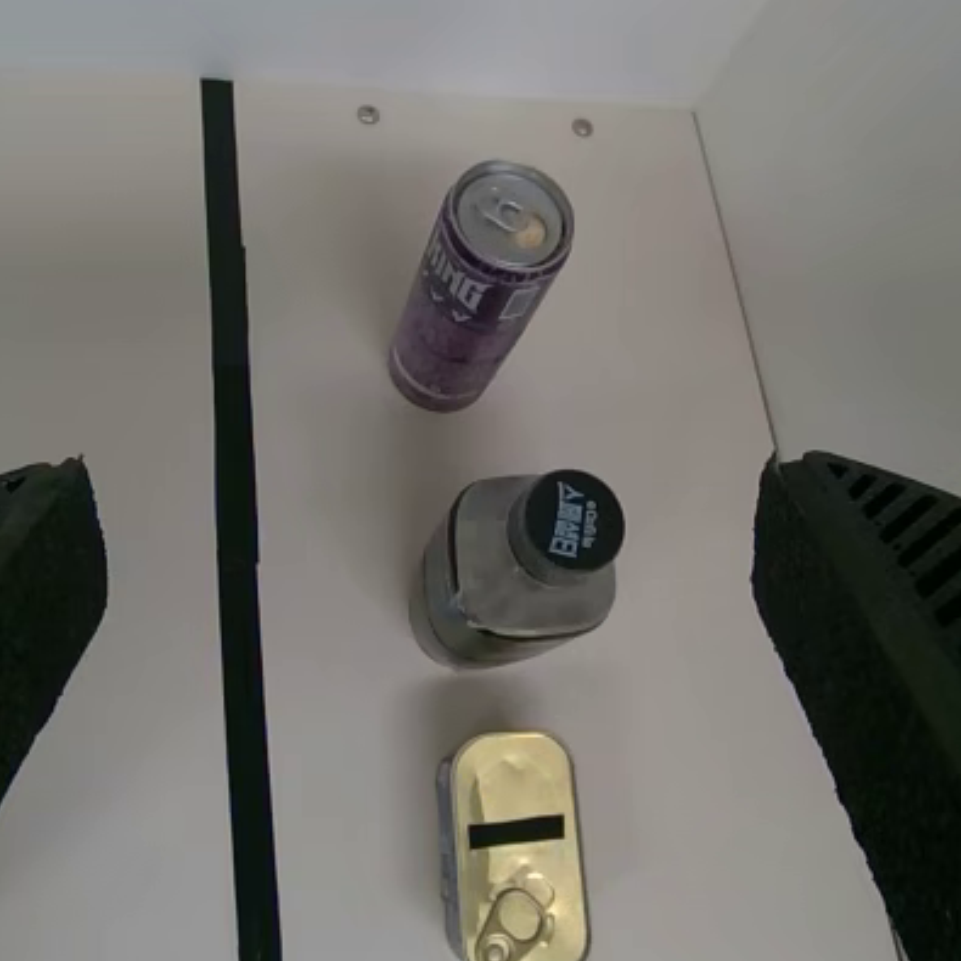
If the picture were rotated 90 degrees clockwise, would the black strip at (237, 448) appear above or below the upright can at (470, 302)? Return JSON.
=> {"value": "above"}
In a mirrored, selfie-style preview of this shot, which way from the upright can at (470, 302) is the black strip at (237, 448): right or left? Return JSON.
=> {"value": "right"}
